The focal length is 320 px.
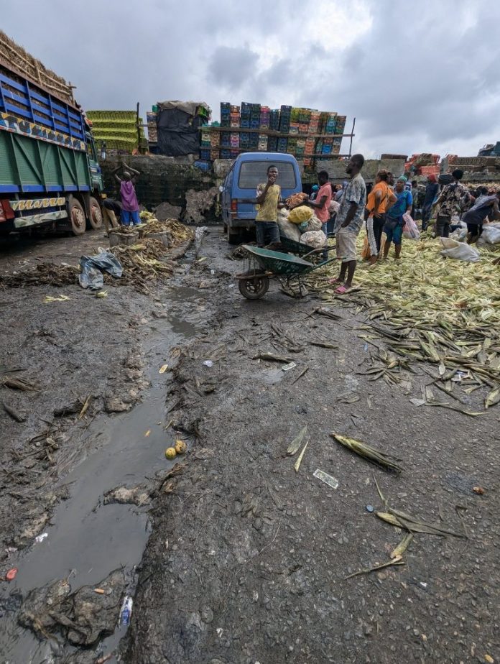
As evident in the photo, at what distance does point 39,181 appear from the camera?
299 inches

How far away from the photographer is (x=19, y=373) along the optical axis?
336 centimetres

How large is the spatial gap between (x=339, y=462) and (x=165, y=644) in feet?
4.77

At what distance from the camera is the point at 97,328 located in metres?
4.37

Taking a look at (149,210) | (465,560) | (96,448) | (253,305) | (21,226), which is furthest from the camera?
(149,210)

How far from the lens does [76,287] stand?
18.7 ft

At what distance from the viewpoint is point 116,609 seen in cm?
164

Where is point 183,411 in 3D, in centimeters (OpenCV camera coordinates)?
(-64, 76, 302)

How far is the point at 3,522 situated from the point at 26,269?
20.0 feet

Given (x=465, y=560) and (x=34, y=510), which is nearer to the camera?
(x=465, y=560)

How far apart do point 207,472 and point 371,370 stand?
6.85 feet

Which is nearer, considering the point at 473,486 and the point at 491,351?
the point at 473,486

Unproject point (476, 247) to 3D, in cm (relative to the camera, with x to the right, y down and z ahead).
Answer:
(632, -235, 880)

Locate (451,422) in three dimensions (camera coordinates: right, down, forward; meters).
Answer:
(1.75, 0.78, 2.74)

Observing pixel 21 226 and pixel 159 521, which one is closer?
pixel 159 521

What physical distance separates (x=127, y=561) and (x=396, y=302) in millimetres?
4966

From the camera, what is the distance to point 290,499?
81.2 inches

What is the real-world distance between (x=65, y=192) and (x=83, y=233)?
1.70 meters

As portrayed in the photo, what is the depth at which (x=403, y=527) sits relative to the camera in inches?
74.4

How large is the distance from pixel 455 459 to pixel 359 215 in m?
4.24

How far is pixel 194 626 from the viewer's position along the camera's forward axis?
1.48m

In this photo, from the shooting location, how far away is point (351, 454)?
7.89 ft

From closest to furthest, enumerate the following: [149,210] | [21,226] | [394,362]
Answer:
[394,362], [21,226], [149,210]
